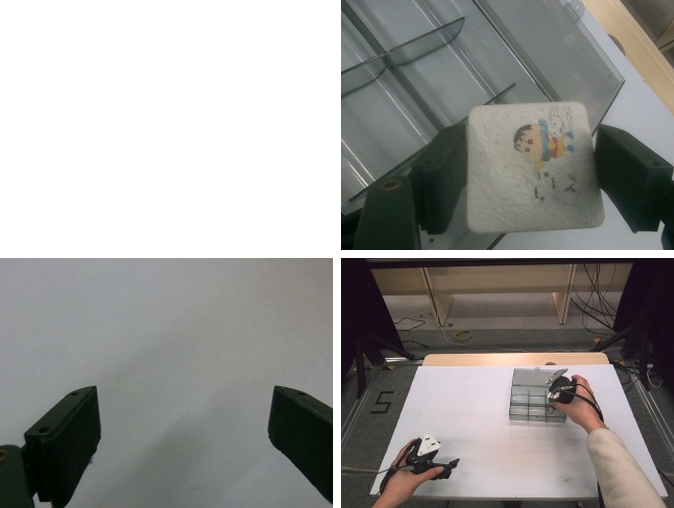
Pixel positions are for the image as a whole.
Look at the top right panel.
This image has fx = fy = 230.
[INFO] less depth (the lid @ 541,56 vs the spot at pixel 473,168): The spot at pixel 473,168
[INFO] closest to lens, the spot at pixel 623,117 or the spot at pixel 457,138: The spot at pixel 457,138
[INFO] the spot at pixel 657,62/the spot at pixel 540,12 closer to camera: The spot at pixel 540,12
[INFO] the spot at pixel 503,162 distance from viewpoint: 0.087 meters
[INFO] depth of the spot at pixel 405,85: 0.157 meters
